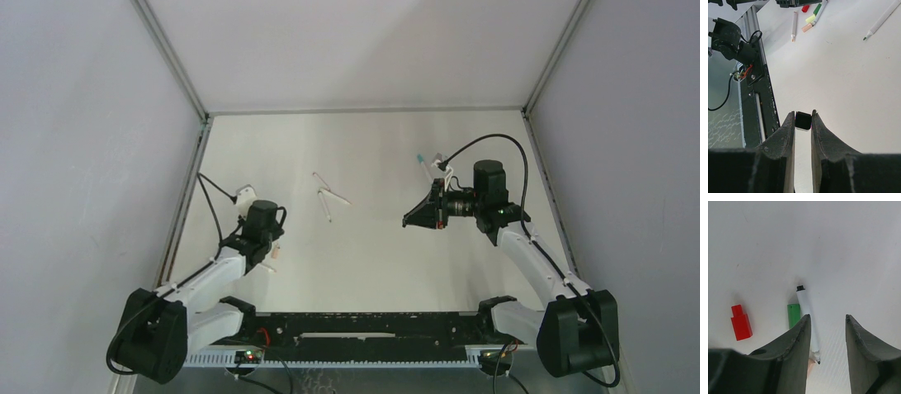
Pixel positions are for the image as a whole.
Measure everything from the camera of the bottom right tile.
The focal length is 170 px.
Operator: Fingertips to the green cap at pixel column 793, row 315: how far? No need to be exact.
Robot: 4 centimetres.
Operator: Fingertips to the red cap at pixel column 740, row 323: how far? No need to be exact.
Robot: 9 centimetres.
